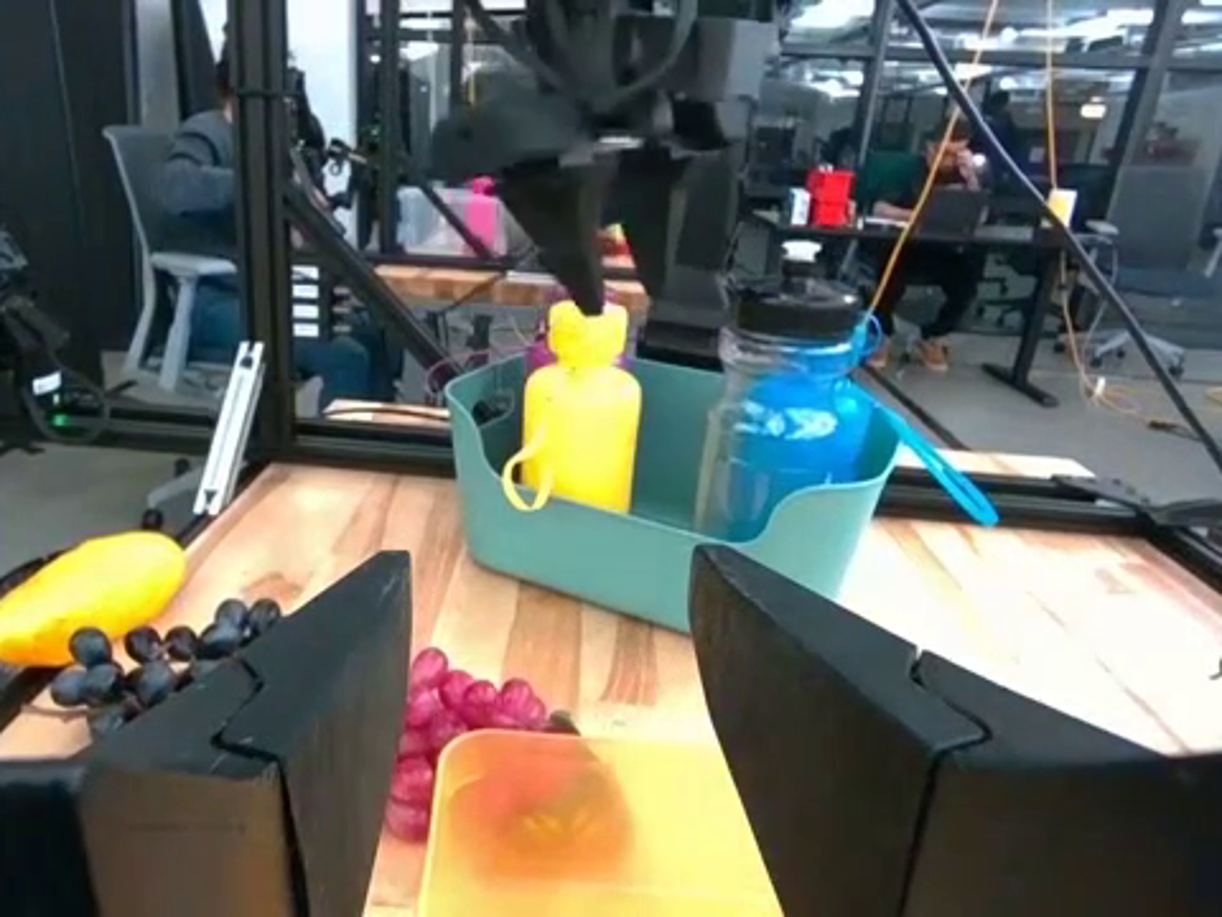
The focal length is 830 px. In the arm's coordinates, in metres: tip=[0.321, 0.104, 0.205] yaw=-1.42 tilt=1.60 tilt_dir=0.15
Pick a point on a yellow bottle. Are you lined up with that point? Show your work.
Yellow bottle: pixel (574, 426)
Going straight down, the gripper lands: below the image
Error right in the image ≈ 0.041 m
Error up in the image ≈ 0.379 m
Image right, in the arm's axes = (cos(yaw), sin(yaw)) = (cos(-1.42), sin(-1.42)) = (0.150, -0.989)
Image up, in the arm's axes = (-sin(yaw), cos(yaw)) = (0.989, 0.150)
Move = error right × image right + error up × image up = 0.041 × (0.150, -0.989) + 0.379 × (0.989, 0.150) = (0.381, 0.016) m
New position = tip + move = (0.321, 0.104) + (0.381, 0.016) = (0.702, 0.120) m
Length of the move = √(0.381² + 0.016²) = 0.381 m
Lined up (within 0.02 m)? 0.381 ≥ 0.02, so no
